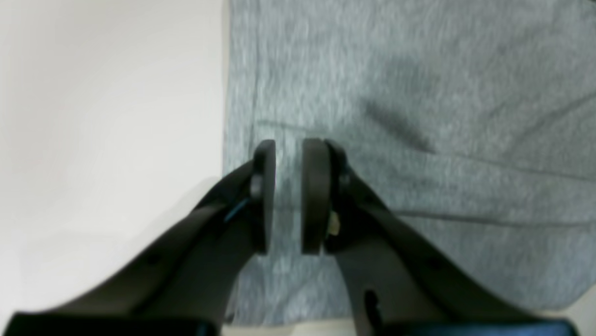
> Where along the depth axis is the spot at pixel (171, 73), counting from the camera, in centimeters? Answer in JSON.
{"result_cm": 17.1}
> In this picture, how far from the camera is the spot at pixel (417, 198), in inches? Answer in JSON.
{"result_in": 7.6}
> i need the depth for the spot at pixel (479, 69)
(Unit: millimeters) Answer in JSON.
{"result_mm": 233}
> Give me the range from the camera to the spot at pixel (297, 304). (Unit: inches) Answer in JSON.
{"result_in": 6.5}
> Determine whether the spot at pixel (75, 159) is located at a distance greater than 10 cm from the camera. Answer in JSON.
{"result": true}
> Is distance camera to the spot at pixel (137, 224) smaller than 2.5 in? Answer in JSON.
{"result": false}
